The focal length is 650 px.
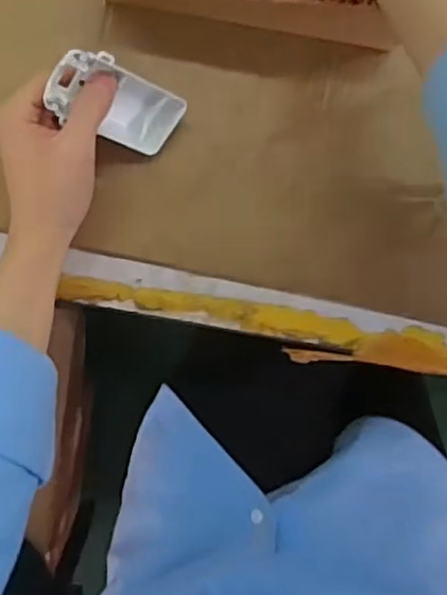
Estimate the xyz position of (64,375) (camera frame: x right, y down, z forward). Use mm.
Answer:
(-208, 99, 830)

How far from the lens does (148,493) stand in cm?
54.9

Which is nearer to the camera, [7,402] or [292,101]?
[7,402]

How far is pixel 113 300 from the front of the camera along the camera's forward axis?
46.2cm

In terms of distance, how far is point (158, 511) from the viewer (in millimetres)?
537

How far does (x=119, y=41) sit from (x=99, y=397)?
0.783 metres

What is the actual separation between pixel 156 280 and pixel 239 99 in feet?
0.454

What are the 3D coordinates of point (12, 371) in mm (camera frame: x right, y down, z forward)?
(-132, 45, 393)

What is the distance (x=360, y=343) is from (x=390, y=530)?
0.153m

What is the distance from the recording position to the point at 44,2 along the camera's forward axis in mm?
455

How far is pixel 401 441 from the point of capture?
566 mm

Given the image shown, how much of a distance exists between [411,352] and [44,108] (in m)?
0.291

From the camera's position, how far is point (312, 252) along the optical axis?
0.471 metres

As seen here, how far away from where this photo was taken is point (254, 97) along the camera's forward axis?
0.451 metres

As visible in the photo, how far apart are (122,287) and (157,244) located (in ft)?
0.131

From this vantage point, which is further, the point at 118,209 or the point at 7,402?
the point at 118,209

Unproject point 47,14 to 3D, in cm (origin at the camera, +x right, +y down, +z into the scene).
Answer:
(-13.2, -21.3, 45.7)

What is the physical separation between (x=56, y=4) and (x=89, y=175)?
15.5cm

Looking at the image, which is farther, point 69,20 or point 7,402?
point 69,20

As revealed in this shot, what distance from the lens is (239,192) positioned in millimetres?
459

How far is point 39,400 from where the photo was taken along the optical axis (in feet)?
1.322
